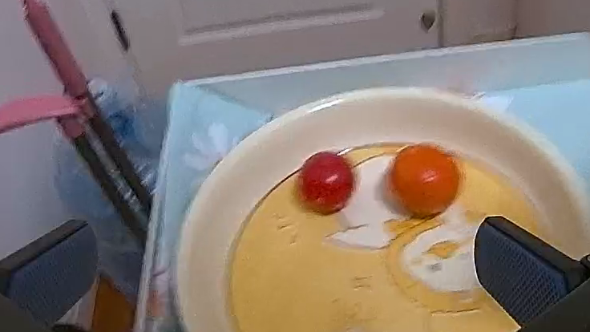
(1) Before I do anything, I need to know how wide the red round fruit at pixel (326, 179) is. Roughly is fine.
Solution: 3 centimetres
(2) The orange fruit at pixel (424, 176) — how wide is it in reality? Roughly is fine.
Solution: 4 centimetres
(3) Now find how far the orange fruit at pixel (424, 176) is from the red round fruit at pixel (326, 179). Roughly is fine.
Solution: 5 centimetres
